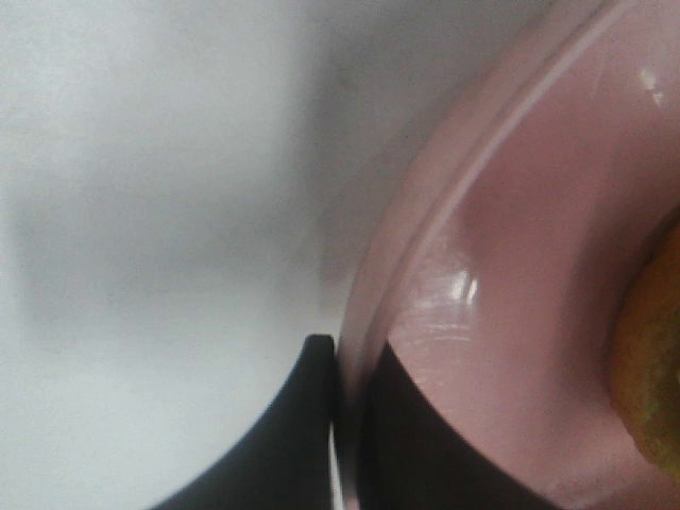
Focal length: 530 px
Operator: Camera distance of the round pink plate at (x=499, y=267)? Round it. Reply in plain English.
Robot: The round pink plate at (x=499, y=267) is at a depth of 13 centimetres.
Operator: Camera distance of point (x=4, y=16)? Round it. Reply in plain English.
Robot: Point (x=4, y=16) is at a depth of 10 centimetres.
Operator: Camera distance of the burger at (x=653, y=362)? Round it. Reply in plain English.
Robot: The burger at (x=653, y=362) is at a depth of 14 centimetres.
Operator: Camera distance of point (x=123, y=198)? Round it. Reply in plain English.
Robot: Point (x=123, y=198) is at a depth of 12 centimetres.
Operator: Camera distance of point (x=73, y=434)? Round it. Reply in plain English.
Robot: Point (x=73, y=434) is at a depth of 14 centimetres.
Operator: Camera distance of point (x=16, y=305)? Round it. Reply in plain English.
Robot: Point (x=16, y=305) is at a depth of 12 centimetres.
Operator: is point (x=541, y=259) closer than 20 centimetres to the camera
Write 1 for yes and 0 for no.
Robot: 1
